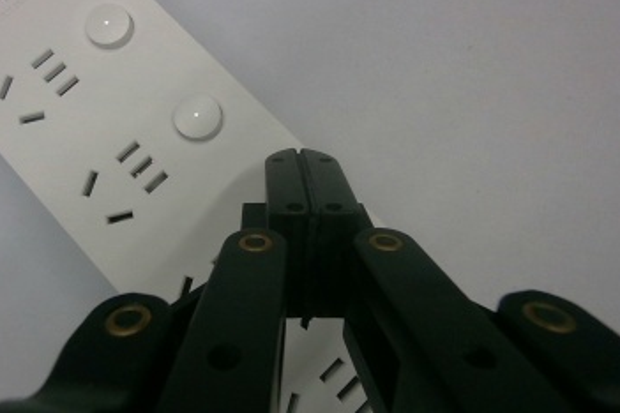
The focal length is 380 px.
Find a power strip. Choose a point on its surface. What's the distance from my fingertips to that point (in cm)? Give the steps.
Where the fingertips would meet: at (306, 208), depth ~ 11.2 cm
Power strip: at (75, 122), depth ~ 11.7 cm
Ahead = object depth - fingertip depth = 11.7 - 11.2 = 0.5 cm
Right of the fingertips ~ -7.0 cm
Down from the fingertips ~ -2.6 cm
Total distance = sqrt(ahead**2 + right**2 + down**2) = sqrt(0.5**2 + (-7.0)**2 + (-2.6)**2) = 7.5 cm
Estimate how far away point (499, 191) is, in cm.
14.3
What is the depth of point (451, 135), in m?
0.147
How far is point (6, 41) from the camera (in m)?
0.122
